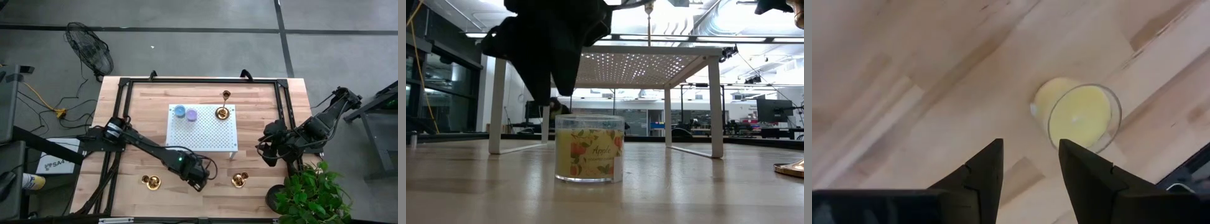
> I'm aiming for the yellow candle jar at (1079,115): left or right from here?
right
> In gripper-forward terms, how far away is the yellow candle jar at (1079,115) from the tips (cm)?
3
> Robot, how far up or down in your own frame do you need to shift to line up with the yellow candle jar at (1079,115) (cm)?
up: 1
